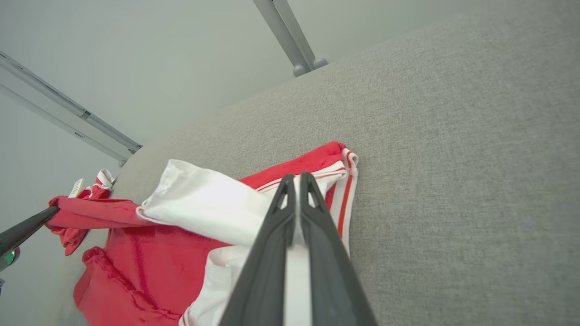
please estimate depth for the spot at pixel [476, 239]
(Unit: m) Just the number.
0.123

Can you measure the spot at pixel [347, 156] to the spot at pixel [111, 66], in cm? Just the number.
98.5

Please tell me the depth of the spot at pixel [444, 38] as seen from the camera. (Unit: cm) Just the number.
23.5

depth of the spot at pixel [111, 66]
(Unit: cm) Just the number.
78.8

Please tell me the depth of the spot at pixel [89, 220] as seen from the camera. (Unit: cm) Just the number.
27.1

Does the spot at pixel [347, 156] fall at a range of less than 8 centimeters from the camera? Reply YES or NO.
NO.

